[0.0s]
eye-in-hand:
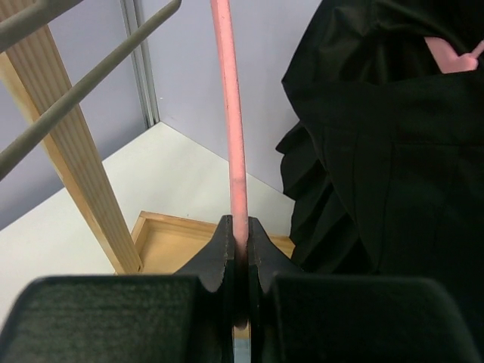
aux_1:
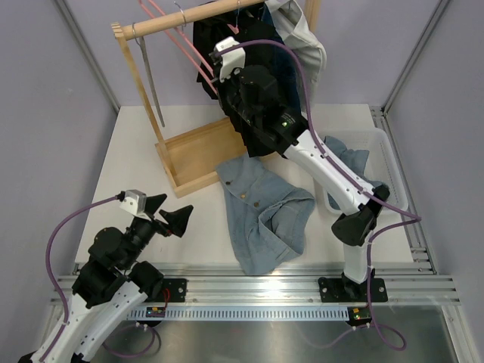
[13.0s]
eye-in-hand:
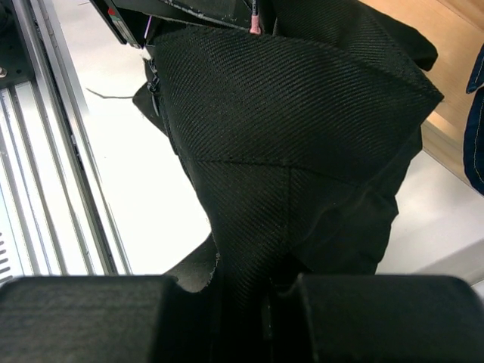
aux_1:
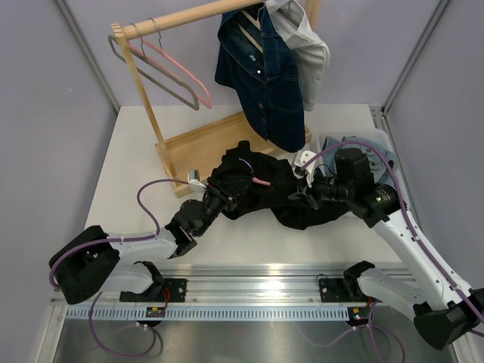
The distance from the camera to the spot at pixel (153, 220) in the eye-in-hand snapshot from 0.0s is 58.8 centimetres.
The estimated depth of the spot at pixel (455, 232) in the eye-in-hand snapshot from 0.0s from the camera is 14.0 centimetres.
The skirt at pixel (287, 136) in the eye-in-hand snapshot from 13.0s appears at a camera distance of 7.8 centimetres.
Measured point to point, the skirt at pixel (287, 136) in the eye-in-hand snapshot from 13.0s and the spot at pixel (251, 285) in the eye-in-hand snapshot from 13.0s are 4.2 centimetres apart.
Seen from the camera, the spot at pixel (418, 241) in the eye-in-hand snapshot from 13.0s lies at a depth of 38.8 centimetres.
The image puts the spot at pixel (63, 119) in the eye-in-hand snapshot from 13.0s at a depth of 40.2 centimetres.
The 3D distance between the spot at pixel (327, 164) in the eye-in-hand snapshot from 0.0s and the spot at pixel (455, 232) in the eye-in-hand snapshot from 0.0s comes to 13.1 centimetres.
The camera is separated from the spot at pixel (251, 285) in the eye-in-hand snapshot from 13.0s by 8.2 centimetres.
